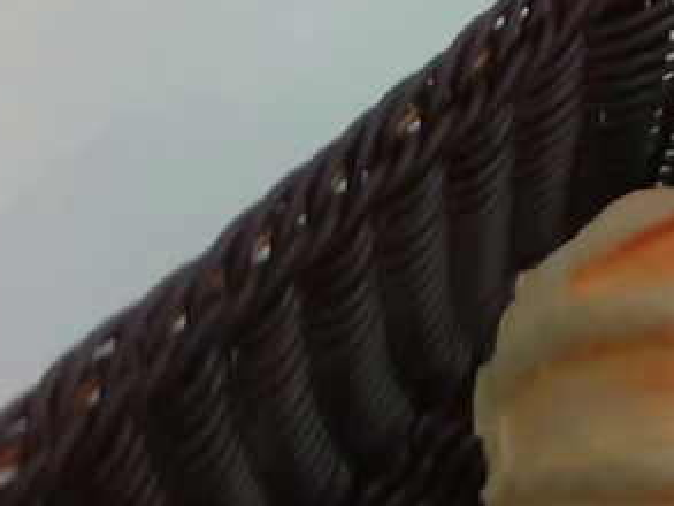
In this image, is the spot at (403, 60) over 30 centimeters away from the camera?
Yes
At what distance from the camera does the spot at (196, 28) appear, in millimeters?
412 millimeters
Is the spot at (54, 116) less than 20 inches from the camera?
Yes
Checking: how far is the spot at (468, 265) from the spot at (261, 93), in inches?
3.5 inches
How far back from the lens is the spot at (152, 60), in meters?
0.406 meters
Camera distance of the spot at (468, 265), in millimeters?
348 millimeters
